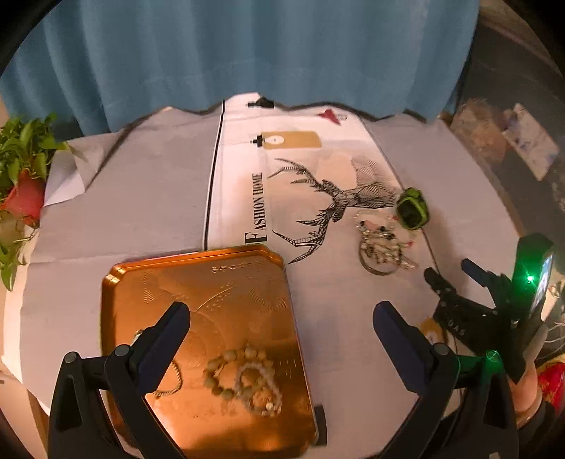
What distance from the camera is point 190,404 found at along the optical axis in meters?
0.178

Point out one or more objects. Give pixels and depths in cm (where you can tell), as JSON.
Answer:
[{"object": "potted plant", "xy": [22, 184]}, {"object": "thin chain", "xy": [180, 381]}, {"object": "orange metal tray", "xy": [219, 282], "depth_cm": 25.2}, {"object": "blue curtain", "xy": [246, 52]}]

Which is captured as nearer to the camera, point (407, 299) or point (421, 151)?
point (407, 299)

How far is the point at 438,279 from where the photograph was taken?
0.638ft

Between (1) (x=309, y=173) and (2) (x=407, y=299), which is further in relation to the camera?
(1) (x=309, y=173)

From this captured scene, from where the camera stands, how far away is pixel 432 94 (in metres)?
0.372

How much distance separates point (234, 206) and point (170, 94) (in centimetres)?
37.6

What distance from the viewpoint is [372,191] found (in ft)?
1.071

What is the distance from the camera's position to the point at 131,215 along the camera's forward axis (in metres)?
0.300

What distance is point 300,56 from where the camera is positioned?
31.1 cm

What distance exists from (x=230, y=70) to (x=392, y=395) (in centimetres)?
65.0

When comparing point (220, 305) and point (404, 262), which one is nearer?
point (220, 305)

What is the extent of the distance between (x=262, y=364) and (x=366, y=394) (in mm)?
126

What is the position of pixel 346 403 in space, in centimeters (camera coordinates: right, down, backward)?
(7.3, 18.1, -18.3)

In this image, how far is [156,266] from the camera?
0.256 metres

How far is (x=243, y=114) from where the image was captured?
0.437 metres

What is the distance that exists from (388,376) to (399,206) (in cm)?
23.3

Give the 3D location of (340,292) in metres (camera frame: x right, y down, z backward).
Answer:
(0.071, 0.062, -0.248)
